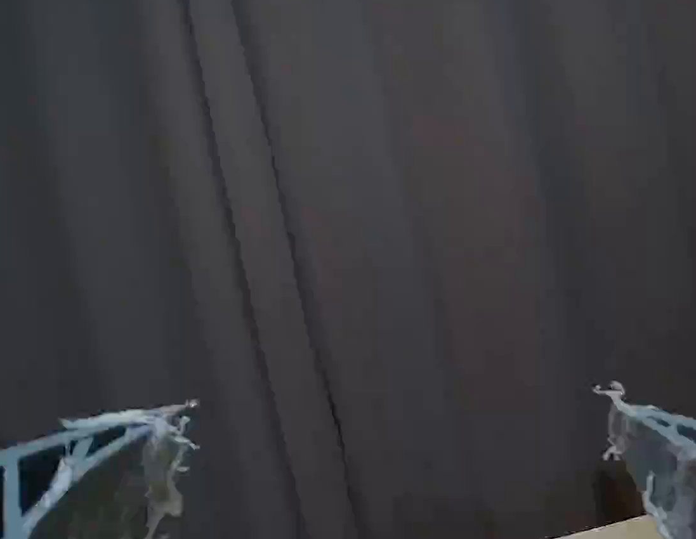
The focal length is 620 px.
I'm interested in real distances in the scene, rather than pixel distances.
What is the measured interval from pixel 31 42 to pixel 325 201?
20.71 inches

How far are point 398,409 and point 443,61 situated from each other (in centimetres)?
56.1

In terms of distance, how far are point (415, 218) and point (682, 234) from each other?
44.5 centimetres

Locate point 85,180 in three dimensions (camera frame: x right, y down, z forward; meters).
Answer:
(-0.408, -0.136, 0.961)

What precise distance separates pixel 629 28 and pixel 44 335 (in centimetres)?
105.8

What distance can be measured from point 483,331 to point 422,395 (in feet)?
0.468

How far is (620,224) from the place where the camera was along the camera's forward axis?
0.959 m

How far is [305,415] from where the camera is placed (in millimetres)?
987

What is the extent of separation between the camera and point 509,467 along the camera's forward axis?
39.45 inches

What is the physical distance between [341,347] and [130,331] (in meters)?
0.330

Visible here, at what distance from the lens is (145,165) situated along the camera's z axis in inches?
37.58

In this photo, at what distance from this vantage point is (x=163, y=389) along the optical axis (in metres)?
0.989

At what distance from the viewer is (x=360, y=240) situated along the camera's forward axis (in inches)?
38.36

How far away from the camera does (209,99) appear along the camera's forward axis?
0.943 meters

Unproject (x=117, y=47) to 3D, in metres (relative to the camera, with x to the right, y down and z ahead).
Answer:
(-0.358, -0.340, 0.940)

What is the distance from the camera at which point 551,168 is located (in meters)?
0.956

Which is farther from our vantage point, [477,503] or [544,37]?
[477,503]

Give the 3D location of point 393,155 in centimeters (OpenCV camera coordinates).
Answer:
(6.9, -18.0, 96.4)

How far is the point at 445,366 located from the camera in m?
0.991
